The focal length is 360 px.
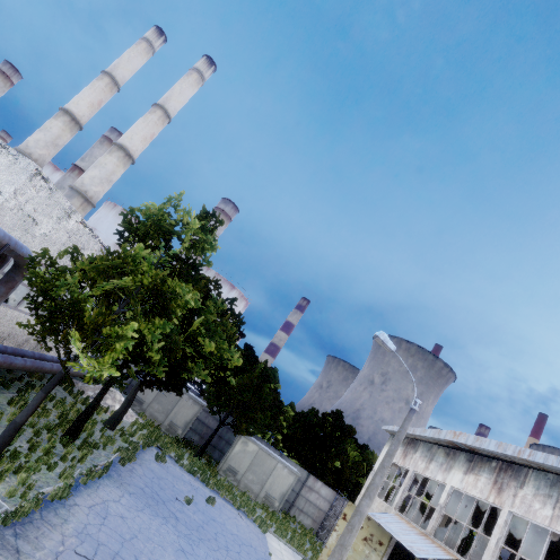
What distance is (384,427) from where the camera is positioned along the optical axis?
28.7m

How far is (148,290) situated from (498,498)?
1691 centimetres

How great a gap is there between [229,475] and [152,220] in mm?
22542

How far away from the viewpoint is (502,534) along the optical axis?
1485cm

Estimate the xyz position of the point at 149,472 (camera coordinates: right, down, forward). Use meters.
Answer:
(-6.57, 9.61, 17.29)

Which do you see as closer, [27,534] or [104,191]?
[27,534]

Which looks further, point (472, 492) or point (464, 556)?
point (464, 556)

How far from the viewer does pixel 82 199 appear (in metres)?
33.1

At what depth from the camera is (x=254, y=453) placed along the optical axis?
27.4 metres

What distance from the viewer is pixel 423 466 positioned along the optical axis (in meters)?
22.1

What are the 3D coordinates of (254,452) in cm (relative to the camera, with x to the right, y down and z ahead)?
(-209, 1333, 2745)

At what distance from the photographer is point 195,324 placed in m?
14.4

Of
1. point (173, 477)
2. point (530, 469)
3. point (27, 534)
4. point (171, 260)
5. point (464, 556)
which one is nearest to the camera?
point (27, 534)

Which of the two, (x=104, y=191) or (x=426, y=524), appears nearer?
(x=426, y=524)

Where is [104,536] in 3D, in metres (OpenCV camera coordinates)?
(-5.18, 7.54, 10.03)

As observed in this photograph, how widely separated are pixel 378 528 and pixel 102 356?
19225mm

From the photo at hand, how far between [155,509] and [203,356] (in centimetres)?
636

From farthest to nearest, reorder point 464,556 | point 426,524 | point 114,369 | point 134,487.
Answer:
point 464,556 > point 426,524 > point 134,487 > point 114,369

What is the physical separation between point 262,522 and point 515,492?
13490 millimetres

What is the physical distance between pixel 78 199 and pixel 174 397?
2061 cm

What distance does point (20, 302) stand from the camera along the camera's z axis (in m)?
16.2

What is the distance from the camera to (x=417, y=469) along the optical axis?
22543mm

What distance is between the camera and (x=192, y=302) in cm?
1171
